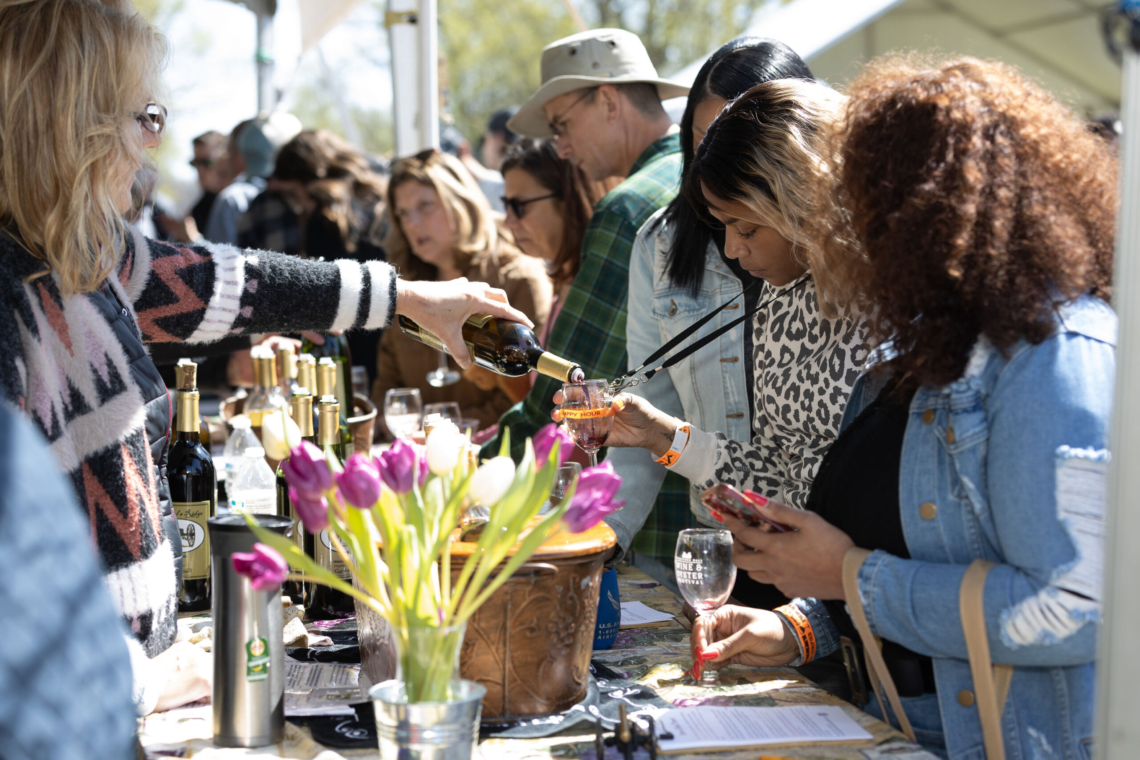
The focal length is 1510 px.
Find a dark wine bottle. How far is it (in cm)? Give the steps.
Location: (192, 491)
Endpoints: (187, 361), (196, 610)
Size in the image = sqrt((196 - 187)^2 + (610 - 361)^2) = 249 px
True size: about 31.2 cm
Distance = focal length * true size / size in the image = 1510 * 31.2 / 249 = 189.2 cm
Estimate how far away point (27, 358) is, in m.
1.49
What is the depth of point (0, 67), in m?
1.51
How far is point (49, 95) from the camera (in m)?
1.53
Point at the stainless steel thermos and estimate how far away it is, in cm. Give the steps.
Location: (245, 643)
Endpoints: (238, 515), (252, 745)
Size in the image = sqrt((252 - 238)^2 + (745 - 515)^2) = 230 px
True size: about 22.3 cm
Distance = focal length * true size / size in the image = 1510 * 22.3 / 230 = 146.4 cm
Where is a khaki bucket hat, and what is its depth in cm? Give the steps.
Location: (589, 72)
Endpoints: (507, 122), (646, 51)
Size in the image = sqrt((646 - 507)^2 + (122 - 51)^2) = 156 px
True size: about 28.3 cm
Distance = focal length * true size / size in the image = 1510 * 28.3 / 156 = 273.9 cm
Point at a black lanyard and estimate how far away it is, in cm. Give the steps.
Location: (699, 344)
Endpoints: (610, 390), (808, 274)
Size in the image = sqrt((808 - 610)^2 + (390 - 274)^2) = 229 px
True size: about 31.3 cm
Distance = focal length * true size / size in the image = 1510 * 31.3 / 229 = 206.4 cm
